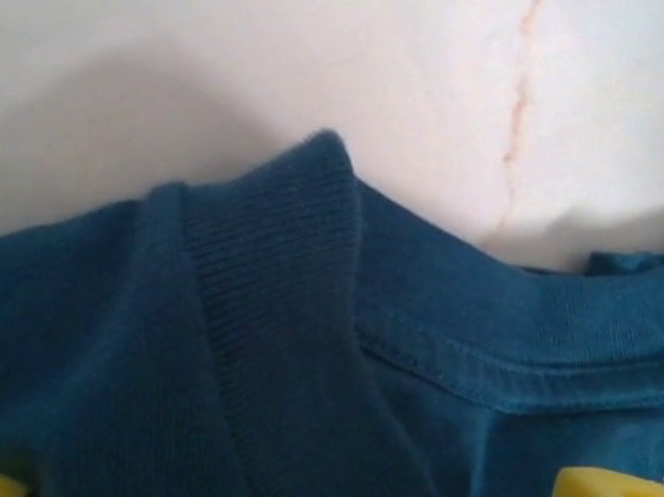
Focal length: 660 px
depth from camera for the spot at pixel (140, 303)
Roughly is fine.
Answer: 0.08 meters
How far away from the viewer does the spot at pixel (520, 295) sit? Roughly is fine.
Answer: 0.12 meters
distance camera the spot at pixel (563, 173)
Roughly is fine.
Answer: 0.14 meters
